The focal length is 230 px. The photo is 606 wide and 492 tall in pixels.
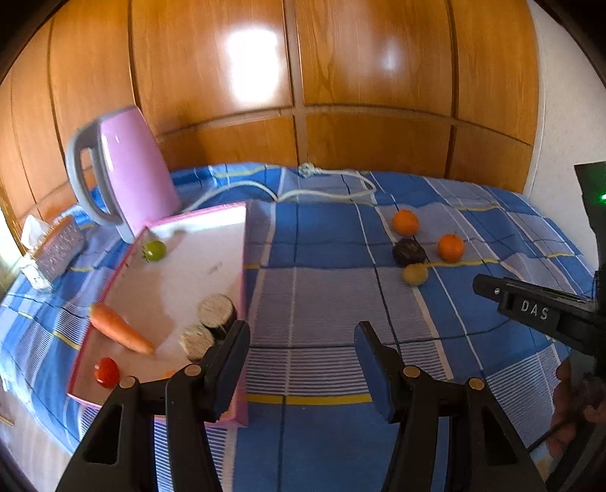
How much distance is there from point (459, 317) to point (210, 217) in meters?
0.35

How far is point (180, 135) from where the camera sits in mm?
427

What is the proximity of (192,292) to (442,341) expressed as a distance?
0.847 ft

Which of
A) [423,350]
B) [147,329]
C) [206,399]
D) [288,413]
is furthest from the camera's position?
[147,329]

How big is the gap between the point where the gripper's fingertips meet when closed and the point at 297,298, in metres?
0.10

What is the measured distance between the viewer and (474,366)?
0.482 ft

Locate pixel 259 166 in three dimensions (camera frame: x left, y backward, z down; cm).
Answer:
(9.2, -47.8, -21.5)

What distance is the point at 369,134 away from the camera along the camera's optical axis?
44.1cm

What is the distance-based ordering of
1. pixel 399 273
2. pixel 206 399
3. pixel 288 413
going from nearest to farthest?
pixel 206 399 → pixel 288 413 → pixel 399 273

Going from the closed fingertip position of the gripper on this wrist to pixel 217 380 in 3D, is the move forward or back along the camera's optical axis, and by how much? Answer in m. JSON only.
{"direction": "back", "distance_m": 0.062}

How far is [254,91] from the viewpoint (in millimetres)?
378

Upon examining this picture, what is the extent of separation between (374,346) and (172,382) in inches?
3.11

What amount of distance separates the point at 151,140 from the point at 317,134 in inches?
13.22

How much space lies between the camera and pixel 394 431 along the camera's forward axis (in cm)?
12.2

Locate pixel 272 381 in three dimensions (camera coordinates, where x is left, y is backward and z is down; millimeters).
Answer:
(22, -162, 91)

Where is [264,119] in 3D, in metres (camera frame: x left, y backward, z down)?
(0.076, -0.422, -0.306)

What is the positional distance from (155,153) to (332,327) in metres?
0.38

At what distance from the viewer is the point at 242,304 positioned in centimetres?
19.2

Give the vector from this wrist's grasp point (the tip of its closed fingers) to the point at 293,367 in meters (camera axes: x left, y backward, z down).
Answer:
(0.006, -0.040, 0.047)

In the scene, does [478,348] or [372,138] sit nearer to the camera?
[478,348]

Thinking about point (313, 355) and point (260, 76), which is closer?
point (313, 355)

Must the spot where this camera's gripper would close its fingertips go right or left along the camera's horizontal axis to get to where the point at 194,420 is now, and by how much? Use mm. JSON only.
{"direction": "left", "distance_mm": 29}

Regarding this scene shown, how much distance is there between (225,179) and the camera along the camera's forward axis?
47.8 cm

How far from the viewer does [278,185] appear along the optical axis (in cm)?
43.5

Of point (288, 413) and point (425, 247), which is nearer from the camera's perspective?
point (288, 413)

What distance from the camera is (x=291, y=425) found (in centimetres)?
13.4

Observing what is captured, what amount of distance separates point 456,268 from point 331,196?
0.710ft
